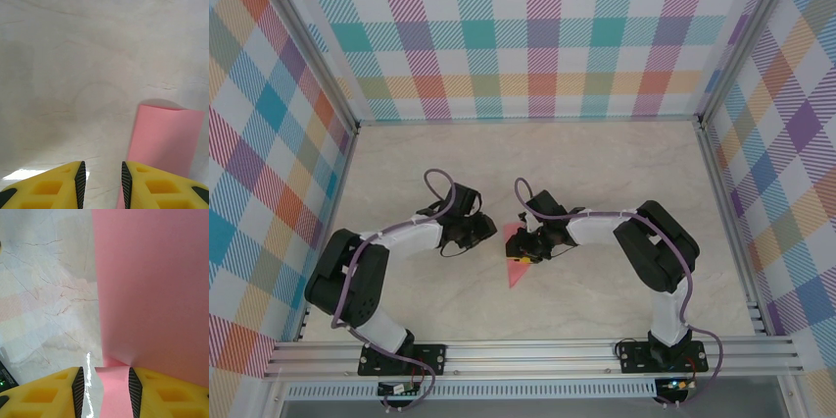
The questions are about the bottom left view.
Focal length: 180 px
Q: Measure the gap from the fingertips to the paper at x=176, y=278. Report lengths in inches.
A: 2.3 inches.
